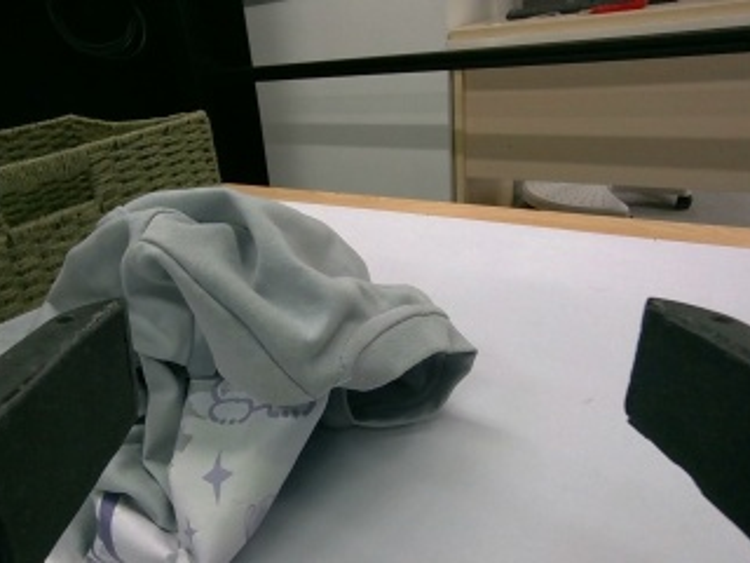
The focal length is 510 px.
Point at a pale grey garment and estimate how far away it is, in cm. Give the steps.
Position in the image: (277, 343)
Edge pixels: (247, 197), (265, 509)
Size in pixels = √((265 - 247)² + (509 - 197)²) = 313 px
Real size ≈ 13.3 cm
Depth = focal length · real size / size in pixels = 510 · 13.3 / 313 = 21.7 cm
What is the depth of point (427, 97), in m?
1.522
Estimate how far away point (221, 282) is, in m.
0.207
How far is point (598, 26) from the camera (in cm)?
120.1
